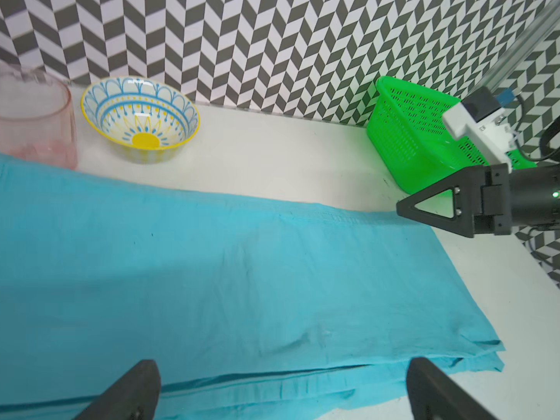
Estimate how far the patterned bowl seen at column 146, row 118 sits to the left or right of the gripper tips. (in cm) 16.6 left
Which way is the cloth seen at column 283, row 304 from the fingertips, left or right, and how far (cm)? 2.3 right
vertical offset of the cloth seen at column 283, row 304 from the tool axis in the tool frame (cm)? 12.6 down
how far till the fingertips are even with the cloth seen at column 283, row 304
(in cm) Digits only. 14.9
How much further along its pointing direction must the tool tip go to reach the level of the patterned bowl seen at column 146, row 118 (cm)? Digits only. 32.5
